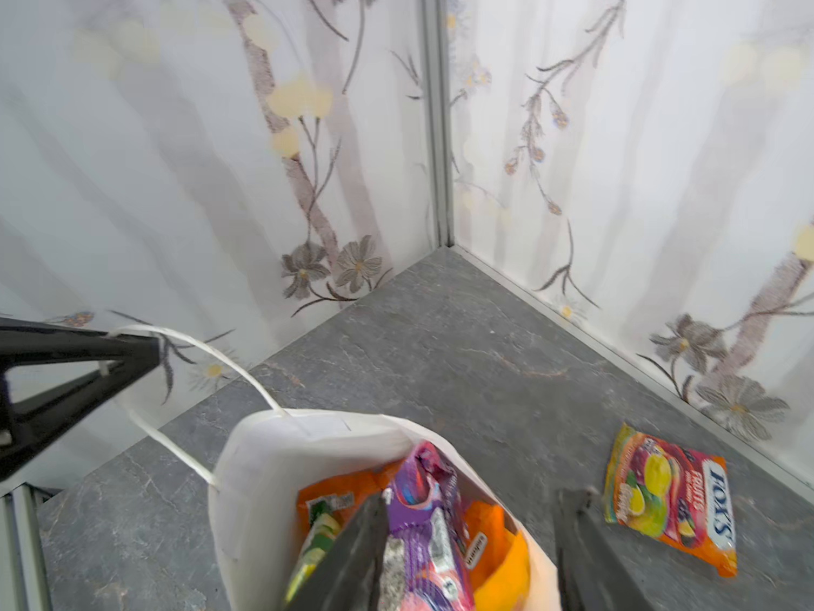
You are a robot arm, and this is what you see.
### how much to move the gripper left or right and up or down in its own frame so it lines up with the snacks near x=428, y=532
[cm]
left by 2.4 cm; down by 15.0 cm

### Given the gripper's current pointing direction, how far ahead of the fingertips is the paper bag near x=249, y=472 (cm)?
12.1 cm

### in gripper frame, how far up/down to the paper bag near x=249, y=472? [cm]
down by 12.6 cm

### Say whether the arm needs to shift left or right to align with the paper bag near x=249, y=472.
left

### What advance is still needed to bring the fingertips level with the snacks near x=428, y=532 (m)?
0.096 m

